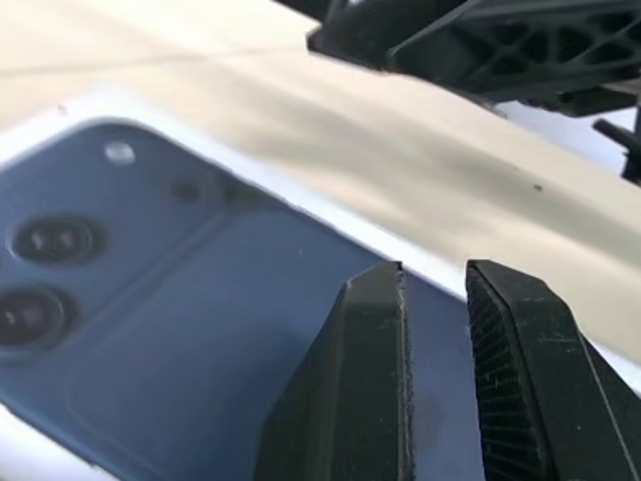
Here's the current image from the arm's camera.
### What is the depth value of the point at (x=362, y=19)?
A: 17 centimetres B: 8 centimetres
A

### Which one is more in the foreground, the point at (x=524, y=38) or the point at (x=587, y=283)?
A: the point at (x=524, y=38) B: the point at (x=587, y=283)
A

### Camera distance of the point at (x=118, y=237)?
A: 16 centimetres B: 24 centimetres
A

